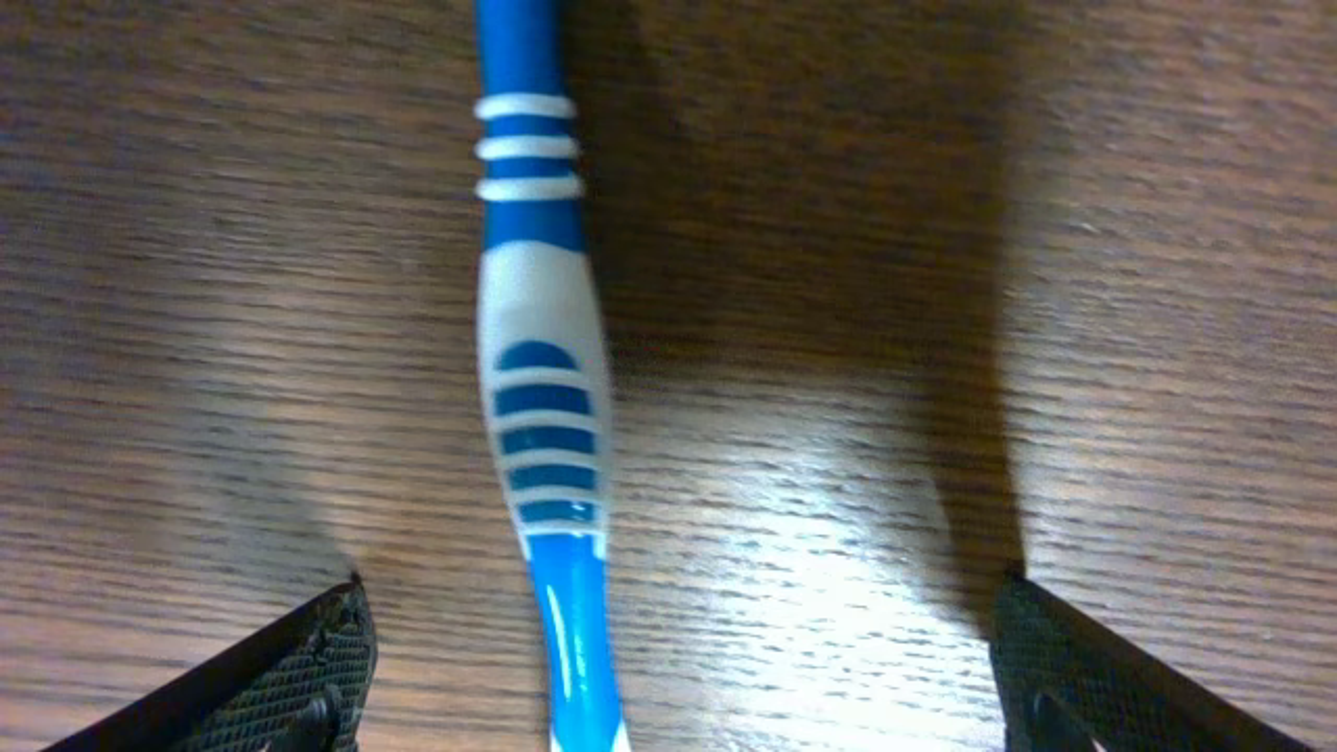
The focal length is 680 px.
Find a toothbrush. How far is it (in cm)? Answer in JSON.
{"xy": [540, 331], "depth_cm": 6.6}
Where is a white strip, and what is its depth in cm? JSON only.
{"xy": [498, 105], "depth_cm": 6.3}
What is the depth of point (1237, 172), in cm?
7.0
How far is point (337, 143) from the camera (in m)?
0.069
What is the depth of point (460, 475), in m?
0.086
